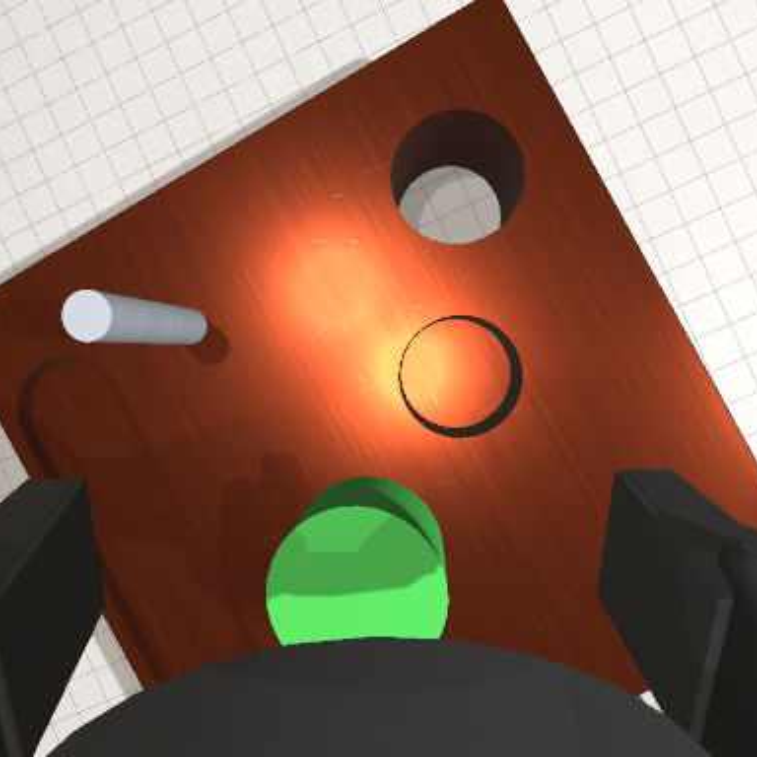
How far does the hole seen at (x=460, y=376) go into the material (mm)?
about 26 mm
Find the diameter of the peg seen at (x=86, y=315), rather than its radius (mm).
about 10 mm
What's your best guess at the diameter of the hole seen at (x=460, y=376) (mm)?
about 34 mm
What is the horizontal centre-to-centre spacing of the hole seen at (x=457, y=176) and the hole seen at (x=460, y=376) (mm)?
about 55 mm
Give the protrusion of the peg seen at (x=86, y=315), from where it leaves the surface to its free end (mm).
about 59 mm
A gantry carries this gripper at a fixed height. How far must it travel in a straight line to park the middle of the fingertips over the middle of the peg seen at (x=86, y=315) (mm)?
about 67 mm
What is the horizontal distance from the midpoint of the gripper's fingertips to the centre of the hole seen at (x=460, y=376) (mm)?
about 30 mm
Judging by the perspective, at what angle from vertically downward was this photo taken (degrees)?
about 4 degrees
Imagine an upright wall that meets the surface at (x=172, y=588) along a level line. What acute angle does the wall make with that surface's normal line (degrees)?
about 0 degrees
